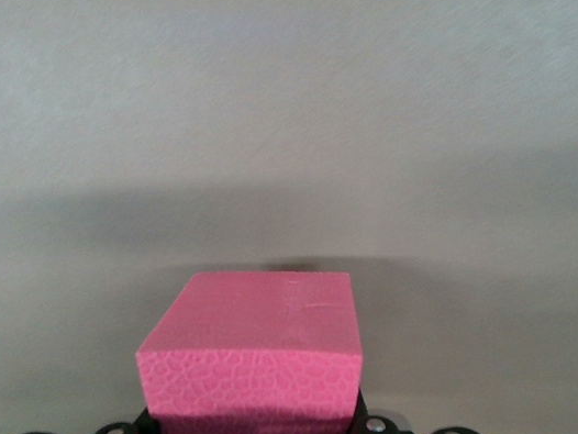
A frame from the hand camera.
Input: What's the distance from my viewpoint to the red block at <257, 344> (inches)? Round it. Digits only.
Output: 4
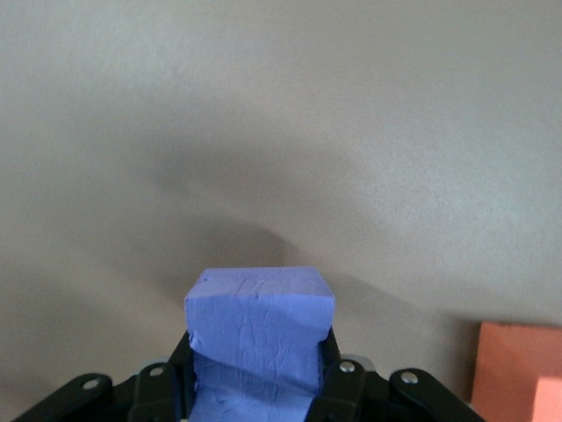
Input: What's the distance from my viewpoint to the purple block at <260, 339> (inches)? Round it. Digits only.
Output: 6
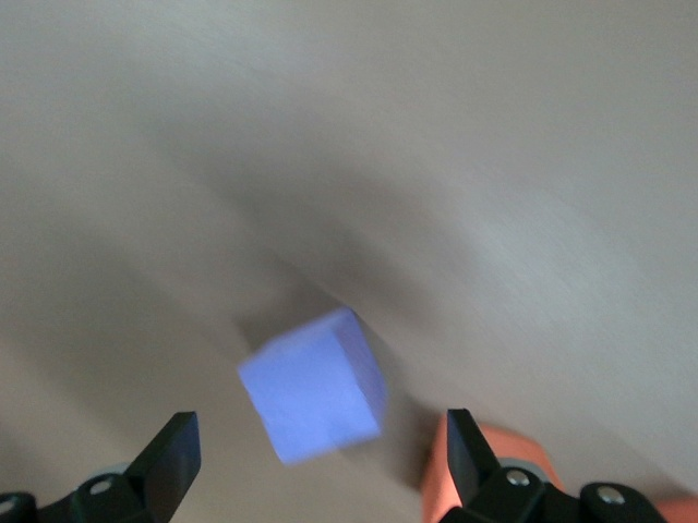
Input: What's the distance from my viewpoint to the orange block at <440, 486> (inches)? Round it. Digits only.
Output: 9
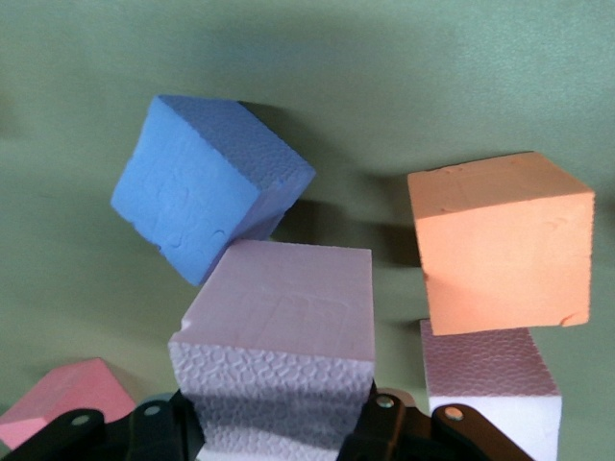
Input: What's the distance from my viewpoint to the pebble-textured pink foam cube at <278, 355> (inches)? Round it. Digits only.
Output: 4
